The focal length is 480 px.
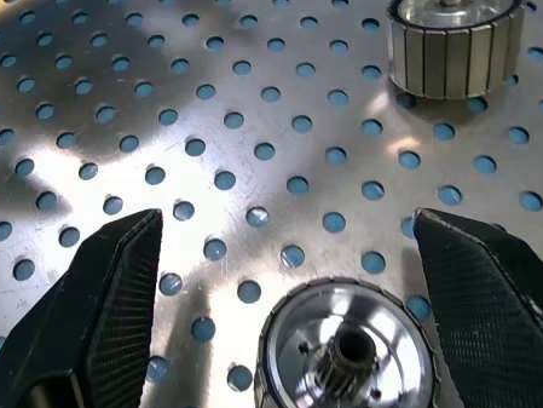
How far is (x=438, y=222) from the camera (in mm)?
99

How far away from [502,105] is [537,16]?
4.3 centimetres

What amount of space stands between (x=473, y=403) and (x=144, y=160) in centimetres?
10.5

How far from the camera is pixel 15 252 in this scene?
13.0 cm

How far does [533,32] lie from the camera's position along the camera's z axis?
0.535 feet

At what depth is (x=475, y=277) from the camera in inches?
3.28

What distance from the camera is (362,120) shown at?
0.15m

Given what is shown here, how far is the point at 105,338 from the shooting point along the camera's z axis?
6.5 cm

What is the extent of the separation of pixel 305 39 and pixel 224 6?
1.34 inches

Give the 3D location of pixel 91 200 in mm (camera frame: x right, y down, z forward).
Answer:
(-54, -1, 139)

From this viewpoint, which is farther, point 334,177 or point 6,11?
point 6,11

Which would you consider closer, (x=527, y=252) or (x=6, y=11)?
(x=527, y=252)

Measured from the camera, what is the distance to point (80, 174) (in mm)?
143

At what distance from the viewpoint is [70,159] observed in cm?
14.4

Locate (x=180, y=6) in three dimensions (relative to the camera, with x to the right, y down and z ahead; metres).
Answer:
(-0.034, -0.074, 0.172)

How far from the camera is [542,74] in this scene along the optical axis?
0.15 meters

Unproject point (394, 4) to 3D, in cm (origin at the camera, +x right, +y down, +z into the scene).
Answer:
(3.7, -5.9, 14.0)

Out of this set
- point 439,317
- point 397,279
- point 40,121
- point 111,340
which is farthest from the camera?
point 40,121

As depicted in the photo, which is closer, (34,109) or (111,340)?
(111,340)

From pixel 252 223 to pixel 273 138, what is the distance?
0.095ft

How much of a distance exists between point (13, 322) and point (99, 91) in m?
0.08

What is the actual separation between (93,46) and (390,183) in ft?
0.37

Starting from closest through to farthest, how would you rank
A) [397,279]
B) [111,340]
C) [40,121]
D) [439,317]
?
[111,340]
[439,317]
[397,279]
[40,121]
